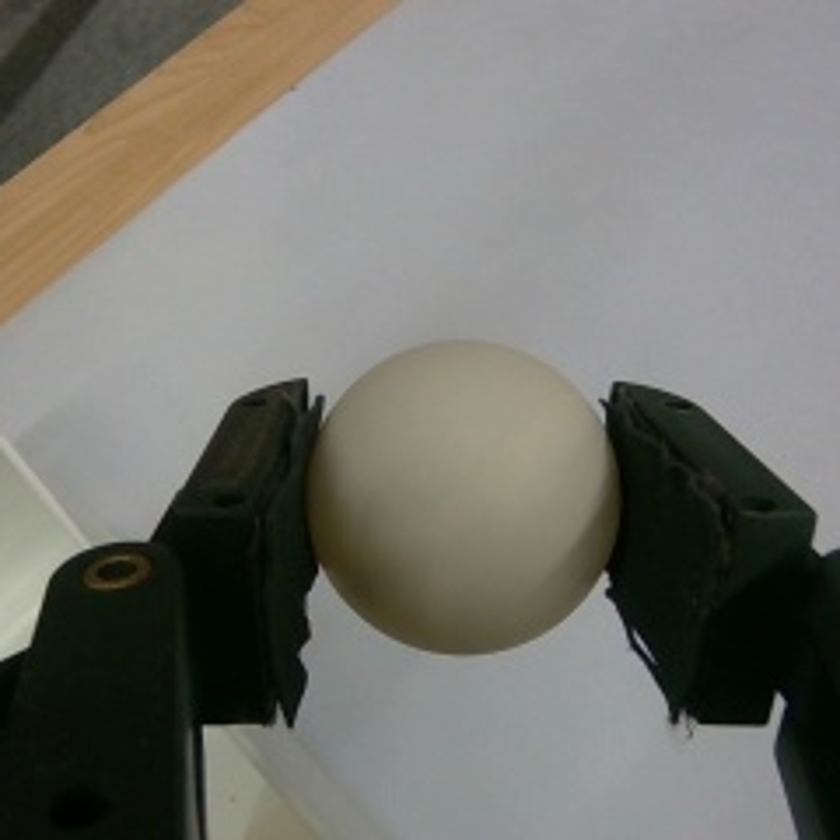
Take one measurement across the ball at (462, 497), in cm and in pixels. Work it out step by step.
True span ~ 3.8 cm
Opposite edges: (309, 497), (617, 497)
Apparent span = 617 - 309 = 308 px
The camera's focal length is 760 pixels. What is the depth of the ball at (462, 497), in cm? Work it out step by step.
Distance = focal length * true span / apparent span = 760 * 3.8 / 308 = 9.4 cm
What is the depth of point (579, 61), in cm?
38.6
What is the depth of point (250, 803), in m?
0.256
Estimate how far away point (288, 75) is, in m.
0.432
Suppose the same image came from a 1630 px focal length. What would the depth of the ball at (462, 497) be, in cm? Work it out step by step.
Distance = focal length * true span / apparent span = 1630 * 3.8 / 308 = 20.1 cm
